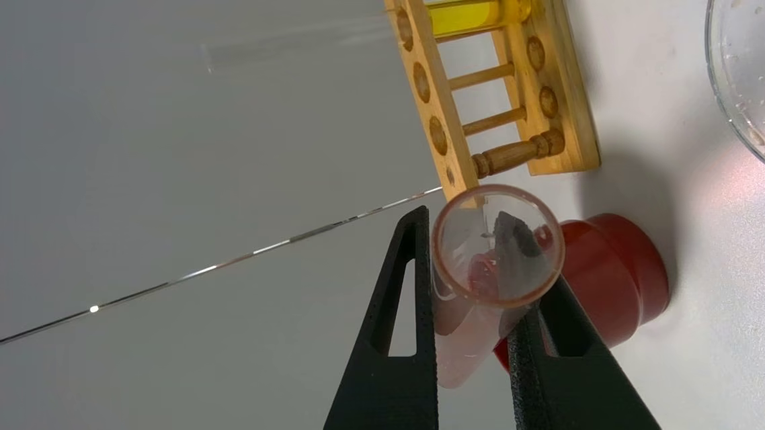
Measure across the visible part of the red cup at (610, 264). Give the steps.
True size ≈ 6.5 cm
Opposite edges: (584, 221), (645, 322)
Size in the image = √((645 − 584)² + (322 − 221)²) = 118 px
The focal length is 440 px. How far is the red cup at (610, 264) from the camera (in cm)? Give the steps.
Depth = focal length × true size ÷ size in the image = 440 × 6.5 ÷ 118 = 24.2 cm
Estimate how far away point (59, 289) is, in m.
0.377
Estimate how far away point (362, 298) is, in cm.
45.2
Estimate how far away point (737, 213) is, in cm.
18.7
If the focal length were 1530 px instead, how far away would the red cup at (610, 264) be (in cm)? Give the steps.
Depth = focal length × true size ÷ size in the image = 1530 × 6.5 ÷ 118 = 84.3 cm
